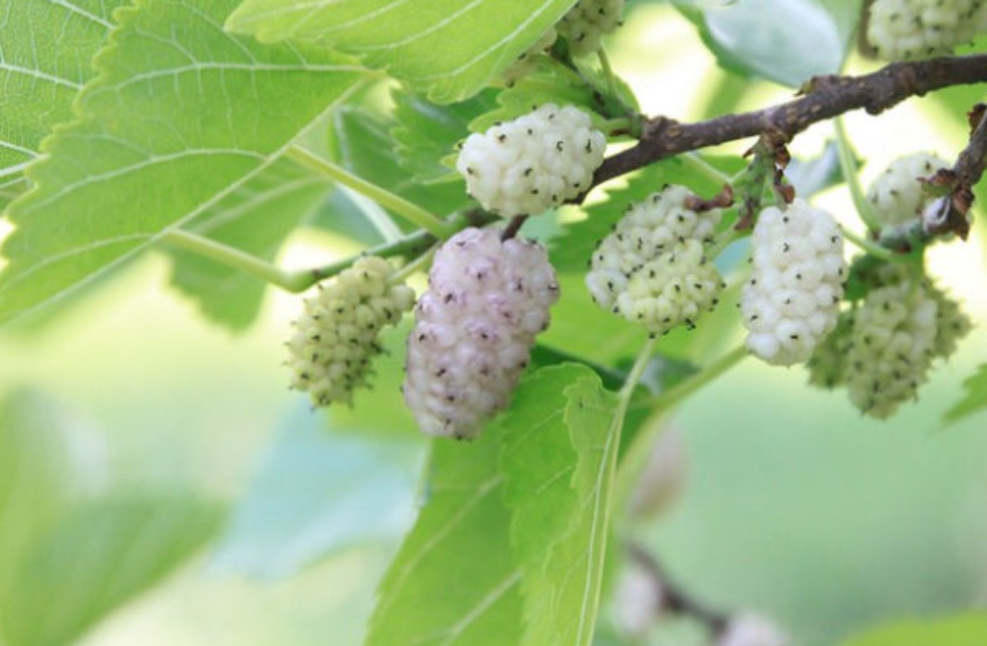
[INFO] the white mulberry fruit at (476,329) span across (meters): 0.012
[INFO] the leaf stem at (658,421) span across (meters): 0.002
[INFO] length of the white mulberry fruit at (476,329) (meters): 0.022
